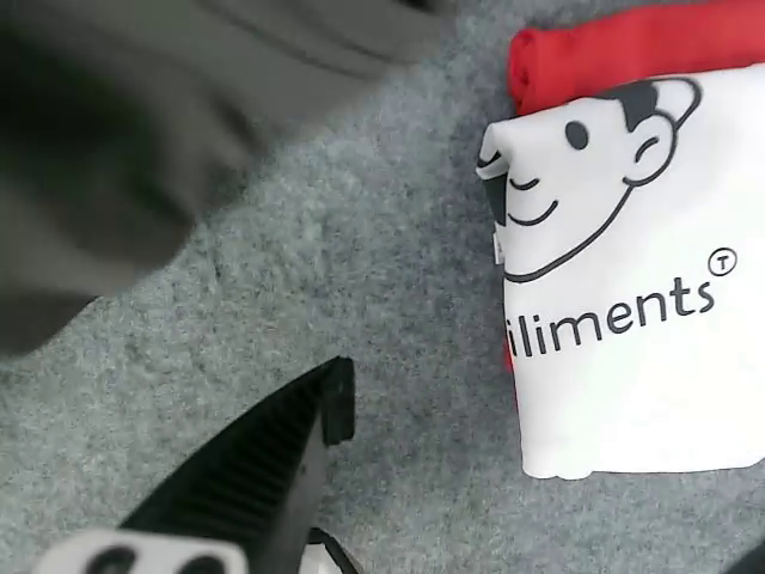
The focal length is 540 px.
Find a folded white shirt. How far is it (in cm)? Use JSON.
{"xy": [632, 359], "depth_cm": 22.6}
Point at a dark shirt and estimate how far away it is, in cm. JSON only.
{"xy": [120, 145], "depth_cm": 21.6}
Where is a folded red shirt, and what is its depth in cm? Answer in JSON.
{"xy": [623, 49], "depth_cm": 21.8}
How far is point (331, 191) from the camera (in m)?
0.24
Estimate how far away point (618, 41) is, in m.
0.22
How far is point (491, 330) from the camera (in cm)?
26.2
